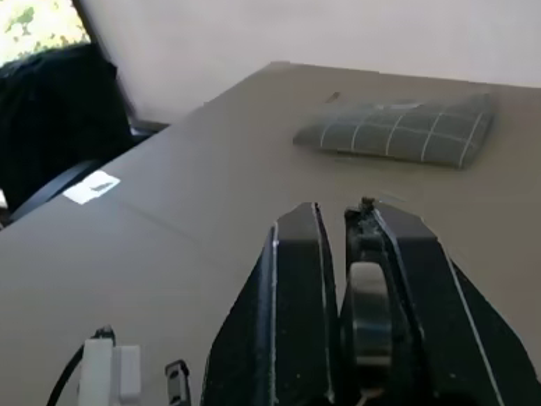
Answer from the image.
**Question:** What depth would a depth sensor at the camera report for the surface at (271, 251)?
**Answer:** around 0.079 m

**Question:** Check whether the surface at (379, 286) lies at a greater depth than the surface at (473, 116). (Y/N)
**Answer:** N

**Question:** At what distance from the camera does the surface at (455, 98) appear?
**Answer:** around 0.610 m

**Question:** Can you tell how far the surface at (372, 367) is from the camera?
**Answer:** around 0.063 m

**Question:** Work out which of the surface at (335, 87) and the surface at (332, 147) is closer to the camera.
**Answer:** the surface at (332, 147)

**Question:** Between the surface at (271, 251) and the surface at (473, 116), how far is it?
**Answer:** around 0.538 m

